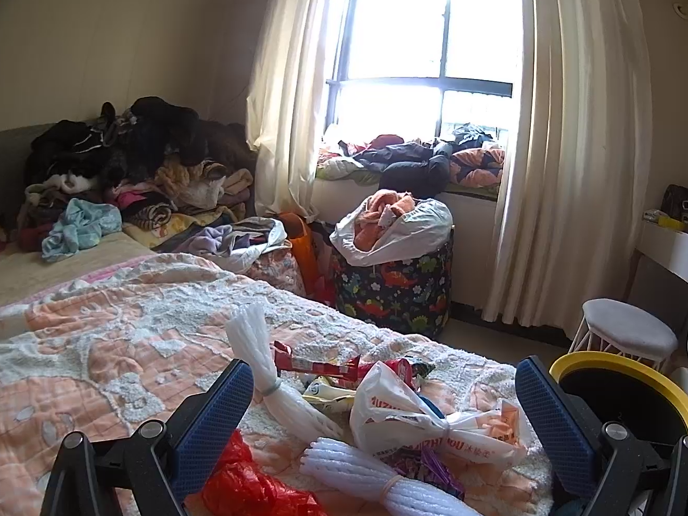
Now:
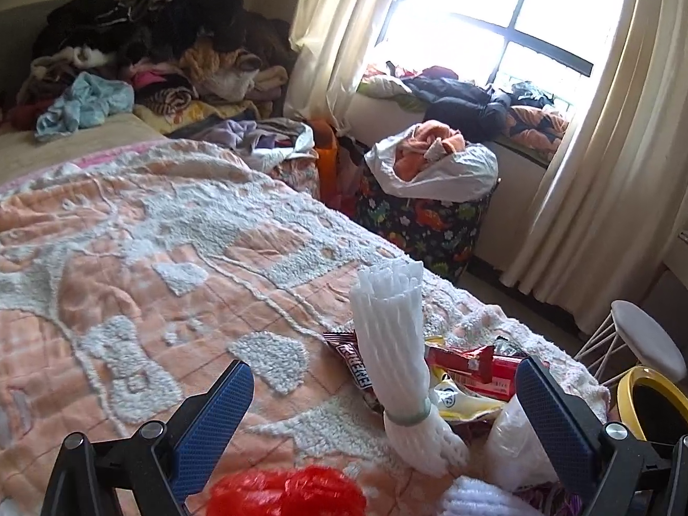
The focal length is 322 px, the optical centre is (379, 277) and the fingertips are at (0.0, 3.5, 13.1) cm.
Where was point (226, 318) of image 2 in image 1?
[195, 367]
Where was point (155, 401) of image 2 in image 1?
[149, 411]
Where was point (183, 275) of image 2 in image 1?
[169, 346]
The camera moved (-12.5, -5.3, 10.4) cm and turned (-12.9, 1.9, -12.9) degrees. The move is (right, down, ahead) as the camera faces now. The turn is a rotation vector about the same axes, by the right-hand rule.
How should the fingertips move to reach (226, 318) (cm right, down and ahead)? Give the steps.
Same point in image 1: (195, 367)
Lens distortion: too large to triangulate
Depth by eye: about 23.3 cm
Right of the camera: about -12.2 cm
Down from the camera: about 3.2 cm
Offset = (right, down, depth) - fingertips = (-12.2, 3.2, 23.3) - (0.0, 3.5, 13.1) = (-12.2, -0.3, 10.2) cm
Would closing now pinch that exact spot? no
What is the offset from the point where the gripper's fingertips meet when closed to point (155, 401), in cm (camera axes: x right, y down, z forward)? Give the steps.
Same point in image 1: (149, 411)
Lens distortion: significant, but it mostly cancels in the depth
With the camera's turn undone = (149, 411) rotated by (12.9, -1.9, 12.9) degrees = (128, 282)
Parallax in y = 282 - 401 = -119 px
Pixels from centre = 282 - 277 = 5 px
Depth = (focal length * move down - pixels from centre * move ahead) / parallax = (322 * (-5.3) - 5 * 10.4) / (-119) = (-1706.6 - 52) / (-119) = -1758.6 / (-119) = 14.8 cm
Right of the camera: about -13.5 cm
Down from the camera: about 7.5 cm
Offset = (right, down, depth) - fingertips = (-13.5, 7.5, 14.8) - (0.0, 3.5, 13.1) = (-13.5, 4.0, 1.7) cm
Would closing now pinch that exact spot? no
